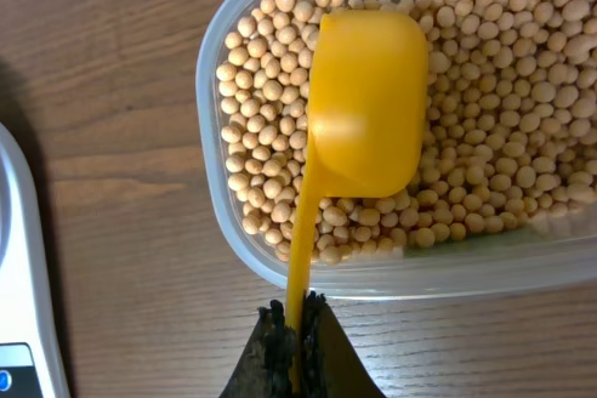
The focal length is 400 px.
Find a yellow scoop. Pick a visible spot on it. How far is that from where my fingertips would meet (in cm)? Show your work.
Where the fingertips would meet: at (283, 343), depth: about 9.5 cm
Yellow scoop: at (369, 66), depth: about 11.8 cm
Forward = object depth - fingertip depth = 11.8 - 9.5 = 2.3 cm
Right of the fingertips: about 2.6 cm
Down from the fingertips: about -7.5 cm
Distance = sqrt(forward^2 + right^2 + down^2) = sqrt(2.3^2 + 2.6^2 + (-7.5)^2) = 8.3 cm
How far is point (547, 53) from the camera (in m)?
0.141
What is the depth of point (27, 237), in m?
0.235
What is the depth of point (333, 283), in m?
0.132
